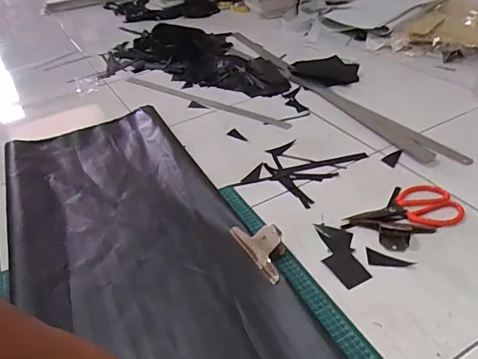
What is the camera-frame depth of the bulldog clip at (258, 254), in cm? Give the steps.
Opposite edges: (233, 227), (277, 282)
Actual span across the line of sight ≈ 12.1 cm
Span in pixels = √((277 − 233)² + (282 − 227)²) = 70 px
Focal length ≈ 410 px
Distance from the camera = focal length × actual span ÷ span in pixels = 410 × 12.1 ÷ 70 = 70.9 cm
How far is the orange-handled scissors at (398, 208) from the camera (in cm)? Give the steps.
Opposite edges: (349, 217), (460, 222)
Actual span across the line of sight ≈ 20.3 cm
Span in pixels = √((460 − 349)² + (222 − 217)²) = 111 px
Distance from the camera = focal length × actual span ÷ span in pixels = 410 × 20.3 ÷ 111 = 75.0 cm
